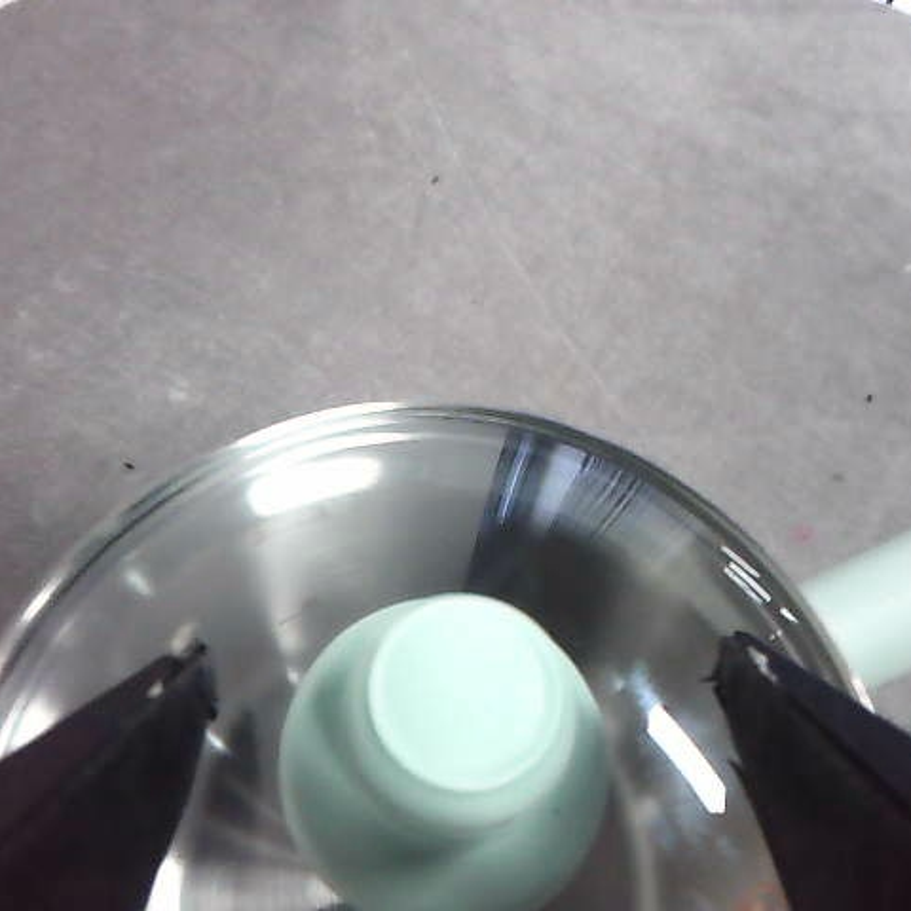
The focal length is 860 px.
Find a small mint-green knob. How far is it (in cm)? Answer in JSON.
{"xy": [452, 743], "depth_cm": 11.0}
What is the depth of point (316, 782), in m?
0.120
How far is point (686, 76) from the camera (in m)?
0.542
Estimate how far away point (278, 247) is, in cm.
42.0
